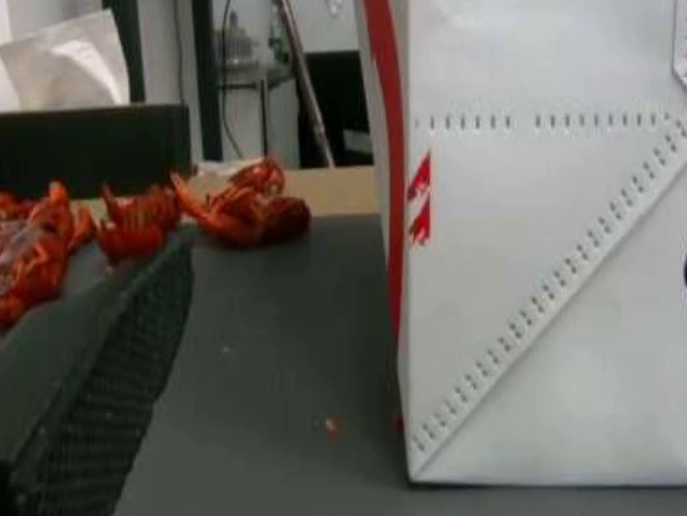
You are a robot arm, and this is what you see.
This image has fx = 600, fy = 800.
1. What's nearer the camera in this picture, the spot at (x=380, y=387) or the takeout bag @ (x=656, y=155)?
The takeout bag @ (x=656, y=155).
2. Give the depth of the spot at (x=223, y=439) relative to the camera.
Roughly 262 mm from the viewpoint.
3. How far does the camera sit from the spot at (x=453, y=130)?
189 mm.
4. Say whether the spot at (x=420, y=243) is located less than 100 mm from the camera that shot this. Yes or no?
No.
5. Depth estimate for the spot at (x=458, y=256), please.
Close to 196 mm.
6. distance from camera to the spot at (x=641, y=223)?
It's about 191 mm away.
7. The spot at (x=669, y=400) is how far from the camera?
The depth is 198 mm.
